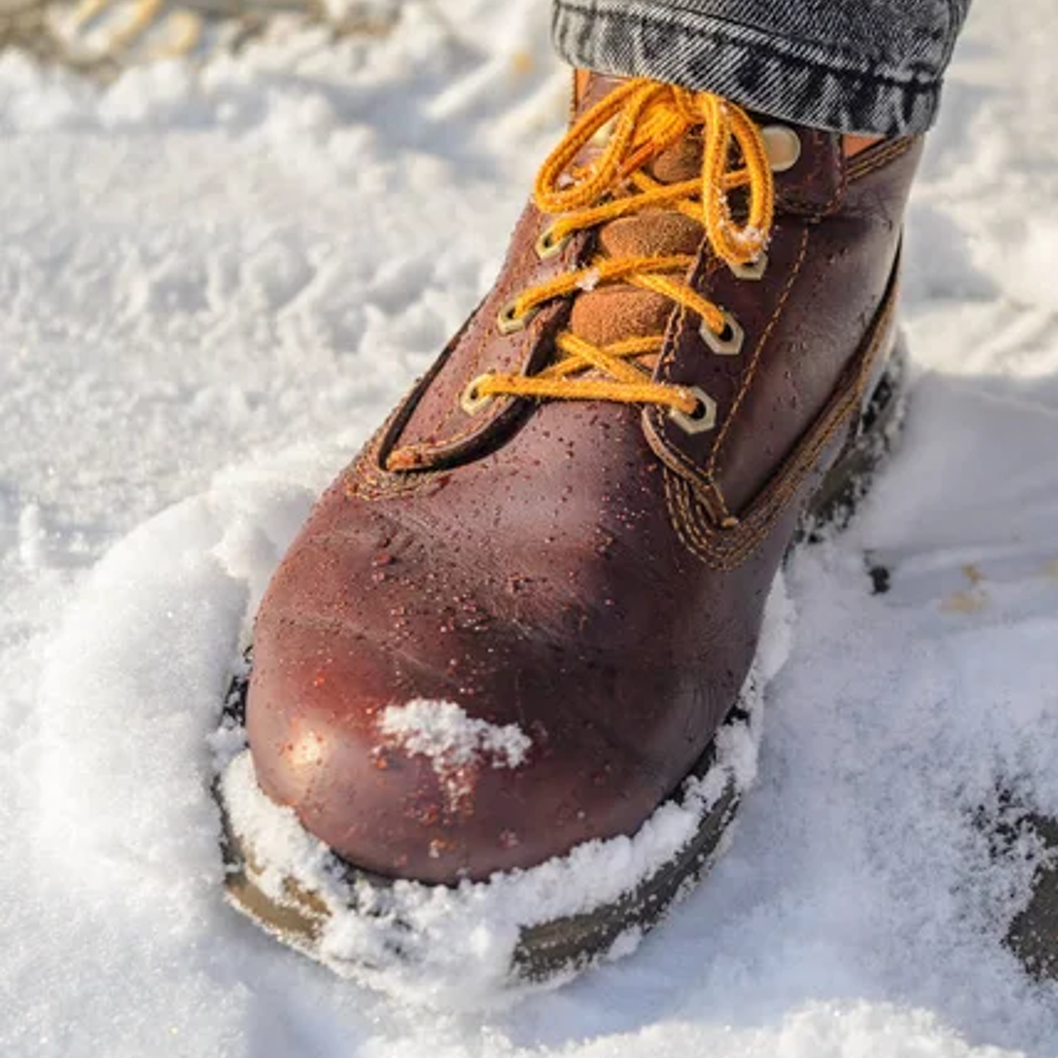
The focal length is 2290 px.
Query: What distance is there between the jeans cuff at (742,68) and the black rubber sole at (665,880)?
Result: Somewhere around 7.7 inches.
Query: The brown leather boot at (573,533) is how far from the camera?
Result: It's roughly 21.1 inches from the lens.
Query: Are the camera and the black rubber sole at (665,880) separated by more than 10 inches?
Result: Yes
